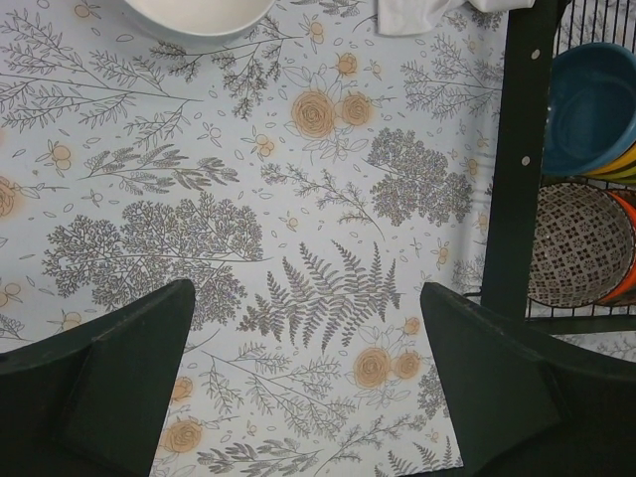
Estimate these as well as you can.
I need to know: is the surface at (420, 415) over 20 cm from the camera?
Yep
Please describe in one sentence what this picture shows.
The picture shows a surface with a grey and orange botanical print, viewed from above between two dark gripper fingers, with part of a white object and a white cloth at the top and a dark wire rack holding colourful bowls at the right.
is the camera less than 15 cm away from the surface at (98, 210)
Nope
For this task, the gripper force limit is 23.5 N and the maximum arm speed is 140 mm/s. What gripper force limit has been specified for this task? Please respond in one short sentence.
The specified gripper force limit is 23.5 N.
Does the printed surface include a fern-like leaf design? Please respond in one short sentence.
Yes, a fern-like leaf design is printed on the surface.
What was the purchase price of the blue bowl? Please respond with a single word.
Unknown.
